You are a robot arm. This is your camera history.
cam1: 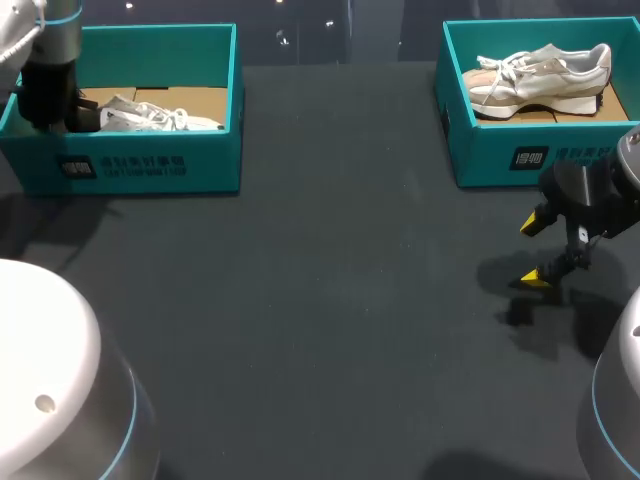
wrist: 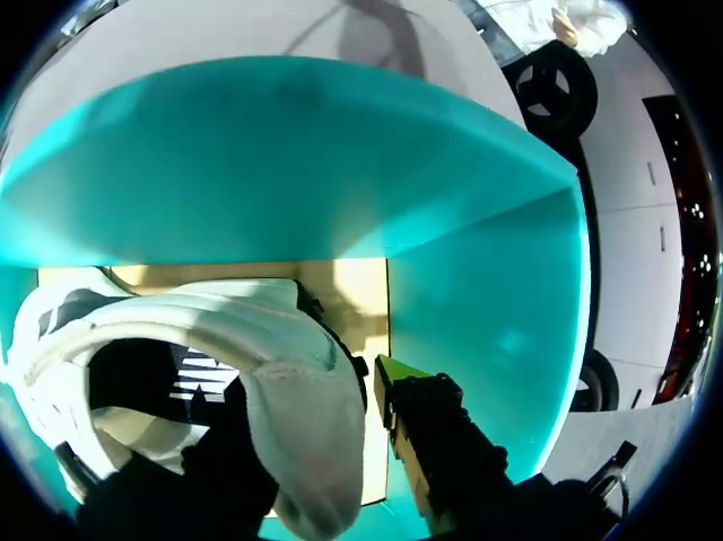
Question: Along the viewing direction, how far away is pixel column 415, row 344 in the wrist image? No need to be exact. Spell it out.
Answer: fourteen centimetres

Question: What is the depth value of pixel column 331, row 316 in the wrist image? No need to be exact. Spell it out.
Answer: sixteen centimetres

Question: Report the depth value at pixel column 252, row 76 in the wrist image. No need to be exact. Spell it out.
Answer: two centimetres

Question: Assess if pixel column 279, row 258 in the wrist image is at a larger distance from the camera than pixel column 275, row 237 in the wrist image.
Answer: yes

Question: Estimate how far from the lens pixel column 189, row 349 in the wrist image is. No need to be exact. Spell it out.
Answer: nine centimetres

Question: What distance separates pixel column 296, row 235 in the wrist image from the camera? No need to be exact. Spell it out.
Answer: nine centimetres

